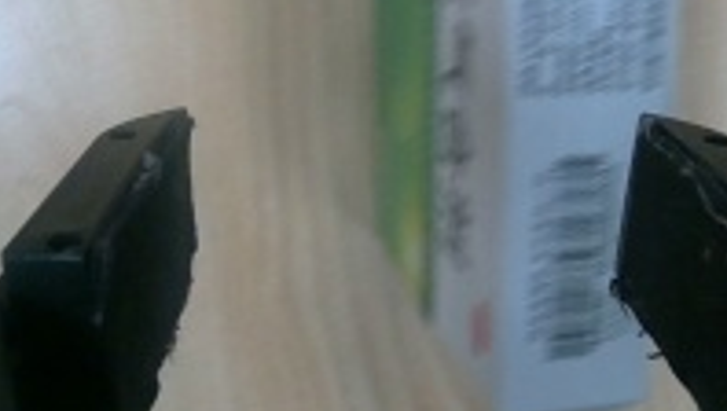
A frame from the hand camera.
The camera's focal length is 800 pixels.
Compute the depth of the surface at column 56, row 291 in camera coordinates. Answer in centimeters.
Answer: 7 cm
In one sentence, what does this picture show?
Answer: A blurry close-up shows a white and green box with a barcode between the two black jaws of a gripper, over a light wood-look surface.
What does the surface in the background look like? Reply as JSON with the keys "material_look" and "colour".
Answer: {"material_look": "wood grain", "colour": "light beige"}
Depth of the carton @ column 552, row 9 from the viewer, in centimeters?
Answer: 12 cm
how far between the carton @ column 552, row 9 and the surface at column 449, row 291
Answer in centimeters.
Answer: 6 cm
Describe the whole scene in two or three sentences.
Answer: Two black gripper jaws come in from the left and right edges of the view. Between them, nearer the right jaw, is a blurred white box with a green side, dark printing and a barcode. Behind it is a pale, wood-look surface.
